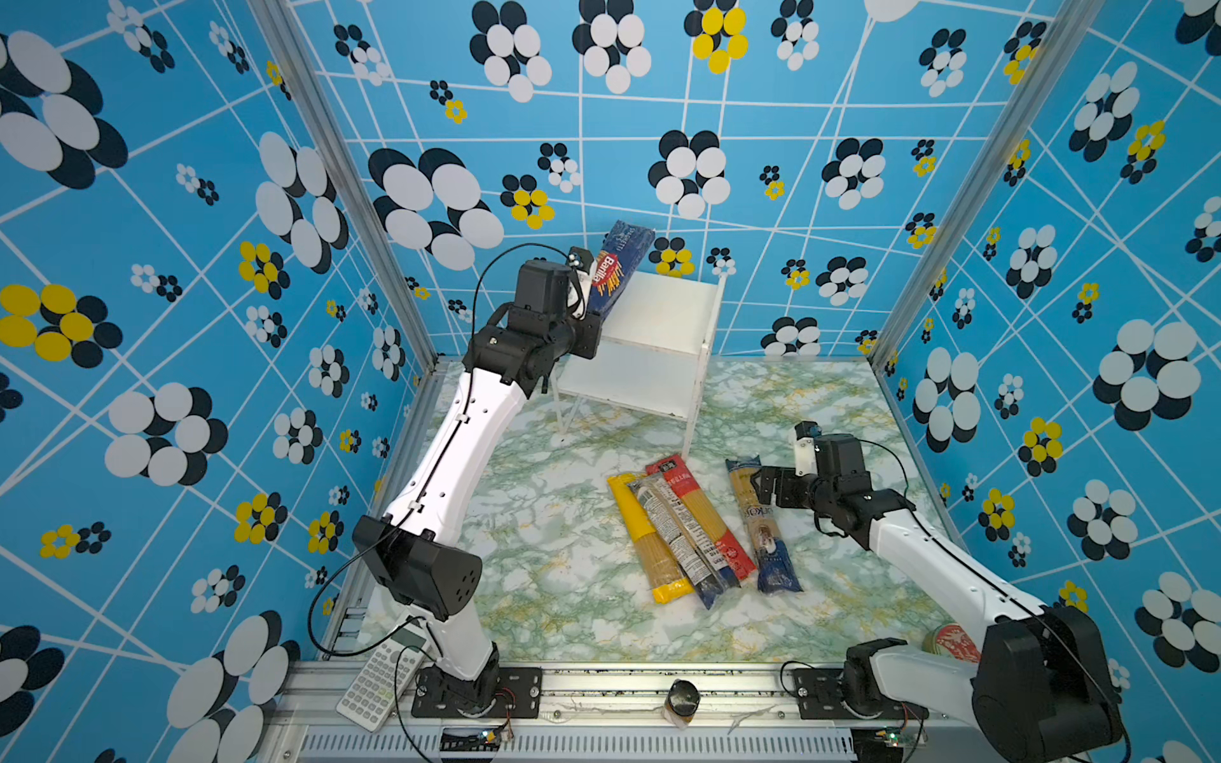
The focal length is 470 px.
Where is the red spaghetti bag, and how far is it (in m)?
(671, 469), 0.984 m
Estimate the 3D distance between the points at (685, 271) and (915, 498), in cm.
68.9
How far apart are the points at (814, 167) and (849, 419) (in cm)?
55.6
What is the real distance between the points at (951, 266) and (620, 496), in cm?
84.6
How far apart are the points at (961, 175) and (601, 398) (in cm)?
81.5
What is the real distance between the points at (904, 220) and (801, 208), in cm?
21.8
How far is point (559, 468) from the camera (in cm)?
102.6
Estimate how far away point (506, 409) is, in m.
0.511
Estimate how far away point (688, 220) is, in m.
0.973
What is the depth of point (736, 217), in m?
0.973
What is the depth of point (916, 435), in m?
1.114
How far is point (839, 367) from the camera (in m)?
1.205
